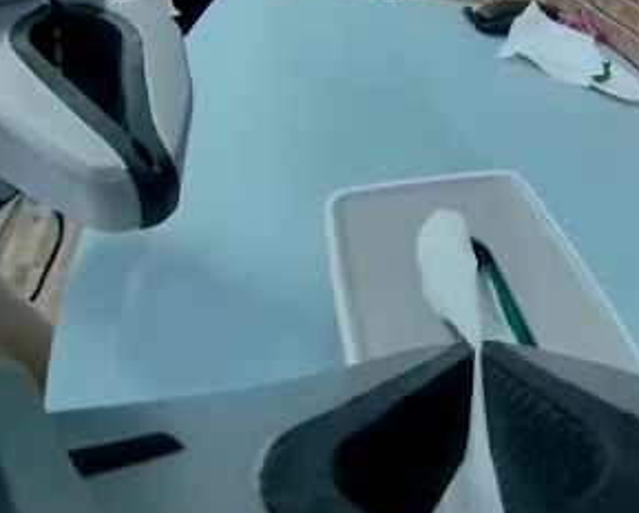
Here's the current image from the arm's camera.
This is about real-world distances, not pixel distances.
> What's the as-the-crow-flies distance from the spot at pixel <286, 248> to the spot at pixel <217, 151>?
That's roughly 11.8 cm.
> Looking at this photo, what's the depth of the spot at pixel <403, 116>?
Approximately 30.4 cm.
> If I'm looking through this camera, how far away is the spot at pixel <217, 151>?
Roughly 29.3 cm from the viewpoint.
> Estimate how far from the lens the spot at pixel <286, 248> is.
I'd say 23.6 cm.
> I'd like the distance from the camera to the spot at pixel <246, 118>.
31.6 cm from the camera.
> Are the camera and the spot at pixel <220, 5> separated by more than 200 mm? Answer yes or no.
yes
